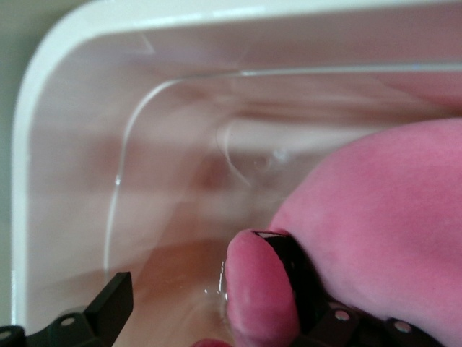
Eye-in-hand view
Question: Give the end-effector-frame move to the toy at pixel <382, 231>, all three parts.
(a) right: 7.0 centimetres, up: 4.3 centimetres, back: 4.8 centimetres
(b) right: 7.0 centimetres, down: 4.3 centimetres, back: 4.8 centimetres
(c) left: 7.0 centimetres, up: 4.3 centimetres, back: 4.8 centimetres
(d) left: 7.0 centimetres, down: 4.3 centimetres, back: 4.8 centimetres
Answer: a

